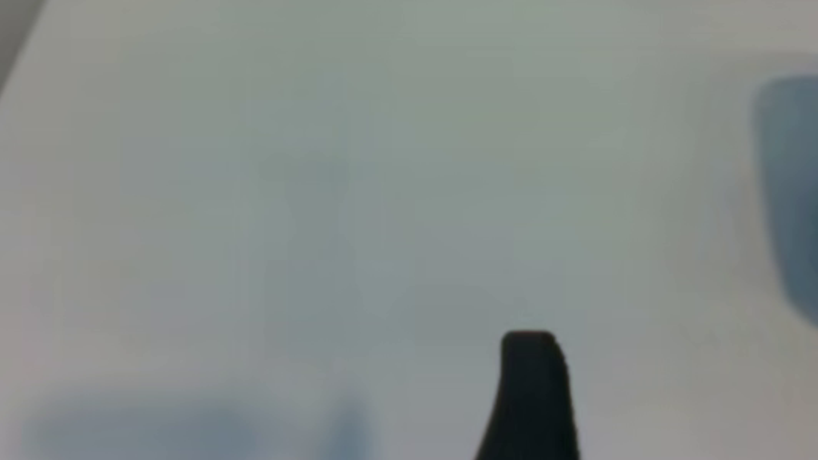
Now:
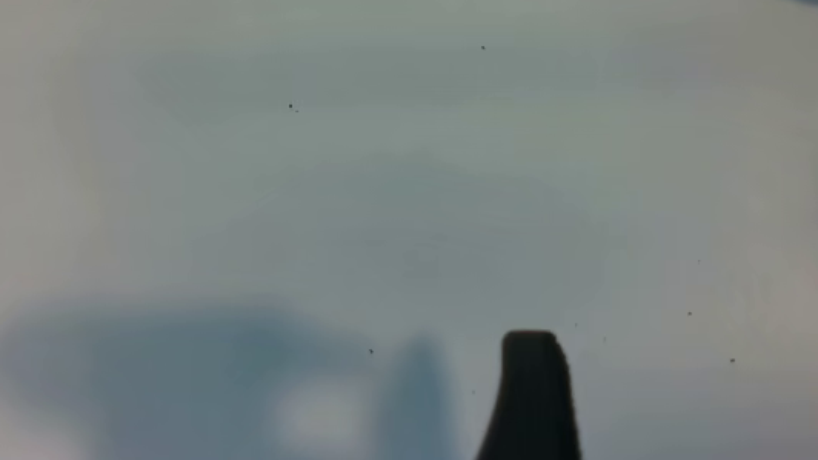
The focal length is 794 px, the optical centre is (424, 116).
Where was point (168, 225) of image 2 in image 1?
[297, 453]
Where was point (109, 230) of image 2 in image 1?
[255, 450]
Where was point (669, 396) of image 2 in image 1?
out of view
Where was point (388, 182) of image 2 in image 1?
[461, 441]
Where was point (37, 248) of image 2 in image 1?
[204, 458]
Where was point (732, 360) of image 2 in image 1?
out of view
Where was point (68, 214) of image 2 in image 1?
[227, 433]
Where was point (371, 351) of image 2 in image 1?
out of view
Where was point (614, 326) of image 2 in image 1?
out of view
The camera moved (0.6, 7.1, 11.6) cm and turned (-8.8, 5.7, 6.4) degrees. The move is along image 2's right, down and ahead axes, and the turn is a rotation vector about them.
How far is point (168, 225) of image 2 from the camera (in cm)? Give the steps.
Match in image 1: (297, 453)
Lens distortion: small
With the camera's turn undone = (297, 453) rotated by (8.8, -5.7, -6.4) degrees = (254, 337)
Shift in y = 337 - 225 = 112 px
Pixels from centre = 337 - 116 = 221 px
Depth = (focal length × move down - pixels from centre × move ahead) / shift = (794 × 7.1 - 221 × 11.6) / 112 = (5637.4 - 2563.6) / 112 = 3073.8 / 112 = 27.4 cm
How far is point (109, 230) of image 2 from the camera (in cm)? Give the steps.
Match in image 1: (255, 450)
Lens distortion: small
With the camera's turn undone = (255, 450) rotated by (8.8, -5.7, -6.4) degrees = (213, 341)
Shift in y = 341 - 230 = 111 px
Pixels from centre = 341 - 116 = 225 px
Depth = (focal length × move down - pixels from centre × move ahead) / shift = (794 × 7.1 - 225 × 11.6) / 111 = (5637.4 - 2610) / 111 = 3027.4 / 111 = 27.3 cm
